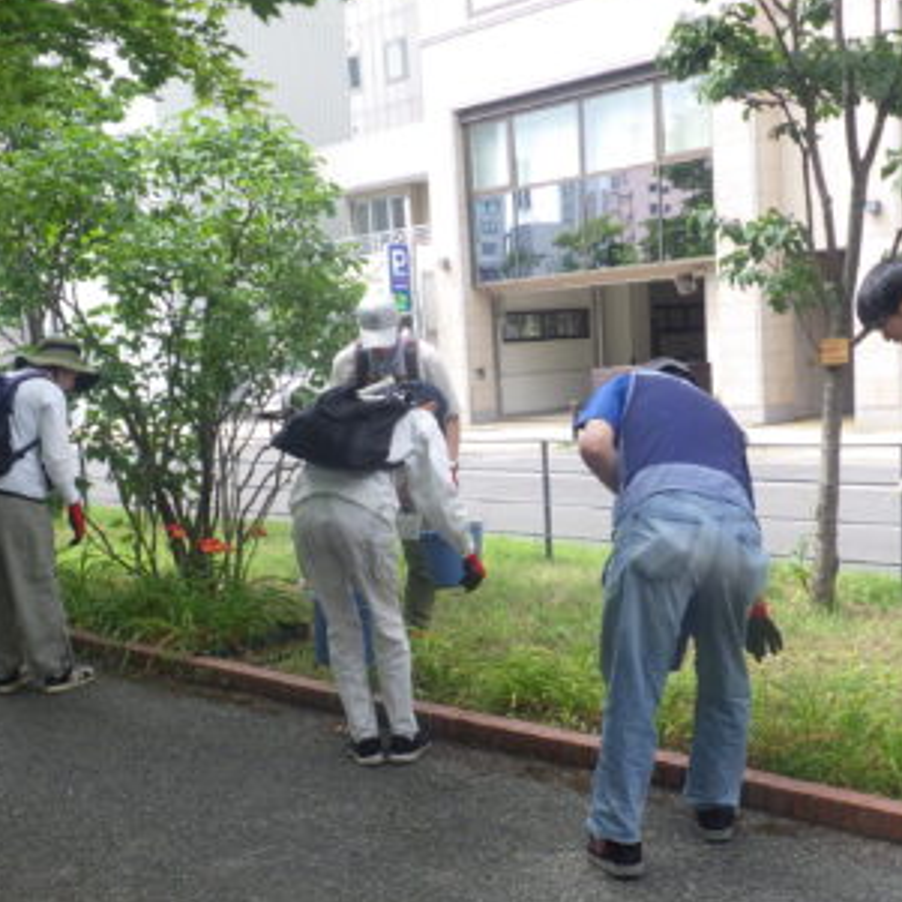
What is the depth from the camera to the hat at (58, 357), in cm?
645.0
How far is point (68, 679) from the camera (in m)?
6.381
